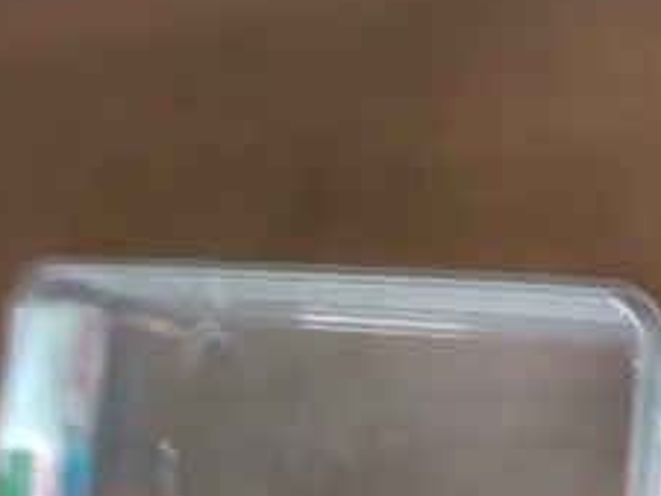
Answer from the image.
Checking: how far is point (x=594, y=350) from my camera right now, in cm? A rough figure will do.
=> 43
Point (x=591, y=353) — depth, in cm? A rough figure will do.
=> 43
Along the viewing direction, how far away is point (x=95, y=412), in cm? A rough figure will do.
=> 59
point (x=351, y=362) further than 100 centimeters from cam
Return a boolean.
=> false
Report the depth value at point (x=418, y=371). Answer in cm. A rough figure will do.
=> 48
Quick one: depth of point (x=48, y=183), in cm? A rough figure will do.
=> 67
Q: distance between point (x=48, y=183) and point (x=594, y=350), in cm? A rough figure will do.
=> 39
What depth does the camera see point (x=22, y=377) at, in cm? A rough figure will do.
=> 59
